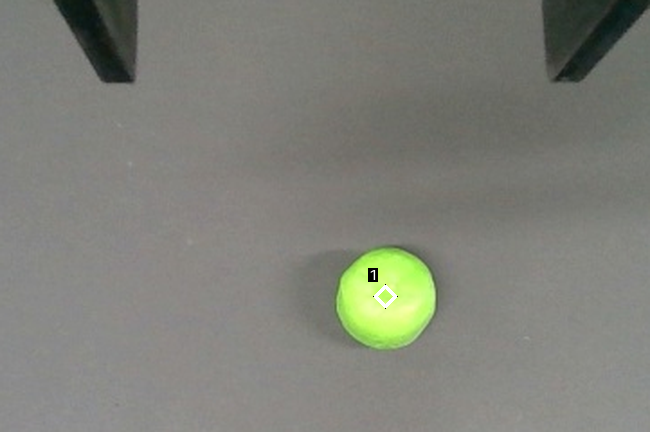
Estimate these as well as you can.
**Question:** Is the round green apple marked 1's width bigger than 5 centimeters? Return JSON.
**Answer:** {"estimate": true}

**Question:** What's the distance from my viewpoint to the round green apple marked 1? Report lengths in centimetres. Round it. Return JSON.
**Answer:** {"estimate_cm": 51}

